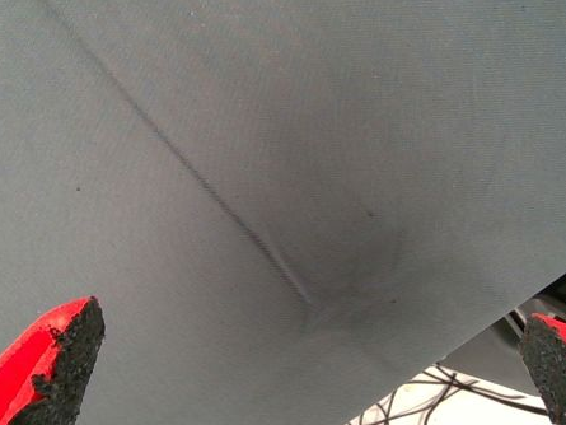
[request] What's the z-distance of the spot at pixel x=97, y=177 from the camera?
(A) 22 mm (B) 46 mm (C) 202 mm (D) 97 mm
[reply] (C)
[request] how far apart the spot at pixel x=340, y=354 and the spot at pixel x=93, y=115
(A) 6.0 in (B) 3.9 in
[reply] (A)
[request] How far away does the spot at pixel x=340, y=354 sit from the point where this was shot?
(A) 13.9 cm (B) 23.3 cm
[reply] (B)
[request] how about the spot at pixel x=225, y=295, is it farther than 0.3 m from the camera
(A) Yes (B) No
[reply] (B)
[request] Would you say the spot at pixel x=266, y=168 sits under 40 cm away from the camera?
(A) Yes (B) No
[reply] (A)
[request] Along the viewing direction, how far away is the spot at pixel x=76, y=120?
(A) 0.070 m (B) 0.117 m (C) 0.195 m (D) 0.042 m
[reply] (C)
